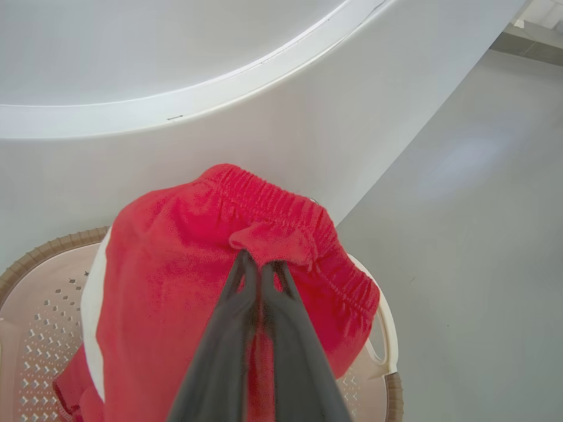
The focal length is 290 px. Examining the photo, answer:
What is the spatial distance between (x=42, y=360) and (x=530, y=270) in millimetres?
698

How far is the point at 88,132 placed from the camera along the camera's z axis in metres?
0.164

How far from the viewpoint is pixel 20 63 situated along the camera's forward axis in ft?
0.426

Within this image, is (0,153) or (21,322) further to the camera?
(21,322)

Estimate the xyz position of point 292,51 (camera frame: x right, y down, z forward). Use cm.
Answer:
(0.6, -9.3, 16.4)

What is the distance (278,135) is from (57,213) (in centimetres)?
17.7

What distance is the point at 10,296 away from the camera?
19.4 centimetres

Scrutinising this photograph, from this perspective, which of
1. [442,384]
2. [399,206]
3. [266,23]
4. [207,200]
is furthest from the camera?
[399,206]

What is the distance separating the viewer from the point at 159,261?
109mm

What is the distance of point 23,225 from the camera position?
20.5cm

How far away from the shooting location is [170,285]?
4.25 inches

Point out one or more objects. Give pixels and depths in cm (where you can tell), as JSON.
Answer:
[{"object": "red fabric", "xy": [169, 282], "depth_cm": 10.8}, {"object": "basket", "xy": [39, 251]}]

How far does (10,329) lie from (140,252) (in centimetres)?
18.3

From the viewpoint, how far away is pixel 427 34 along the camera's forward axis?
0.173m

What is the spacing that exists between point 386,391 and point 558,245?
23.22 inches

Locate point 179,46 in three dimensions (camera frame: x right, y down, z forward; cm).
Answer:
(-5.5, -8.9, 14.9)

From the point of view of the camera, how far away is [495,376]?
38.3 cm
